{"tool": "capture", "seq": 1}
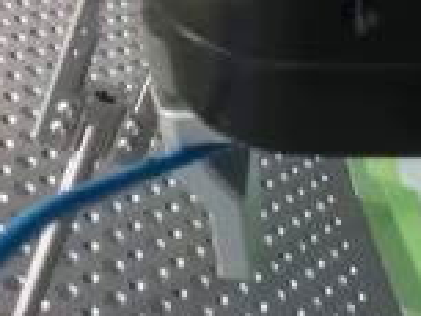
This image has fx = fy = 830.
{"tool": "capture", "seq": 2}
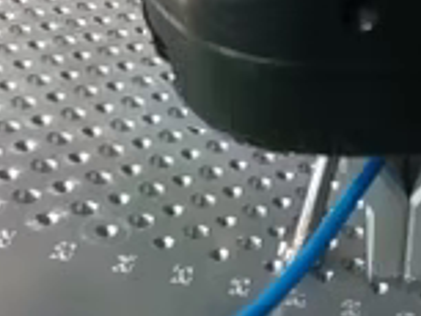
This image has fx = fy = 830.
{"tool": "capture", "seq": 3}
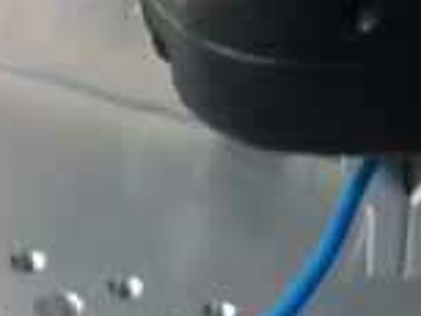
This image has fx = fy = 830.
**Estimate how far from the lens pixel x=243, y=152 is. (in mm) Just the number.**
225

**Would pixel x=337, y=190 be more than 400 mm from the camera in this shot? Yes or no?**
no

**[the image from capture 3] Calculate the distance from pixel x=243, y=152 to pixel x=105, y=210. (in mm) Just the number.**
46

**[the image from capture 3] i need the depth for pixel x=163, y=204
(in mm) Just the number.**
201

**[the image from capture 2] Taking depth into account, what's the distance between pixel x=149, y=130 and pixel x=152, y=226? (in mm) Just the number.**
64

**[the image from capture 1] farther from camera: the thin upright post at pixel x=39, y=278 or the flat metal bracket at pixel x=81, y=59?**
thin upright post

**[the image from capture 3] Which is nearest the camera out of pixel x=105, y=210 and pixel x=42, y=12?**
pixel x=105, y=210

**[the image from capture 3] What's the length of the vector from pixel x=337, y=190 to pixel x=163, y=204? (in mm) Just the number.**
48

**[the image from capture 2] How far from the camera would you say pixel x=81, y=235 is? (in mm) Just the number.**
298

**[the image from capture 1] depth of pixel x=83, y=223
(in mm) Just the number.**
395

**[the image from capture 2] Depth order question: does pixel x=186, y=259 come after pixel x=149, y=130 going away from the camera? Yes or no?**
no

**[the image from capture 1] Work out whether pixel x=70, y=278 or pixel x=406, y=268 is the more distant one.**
pixel x=406, y=268

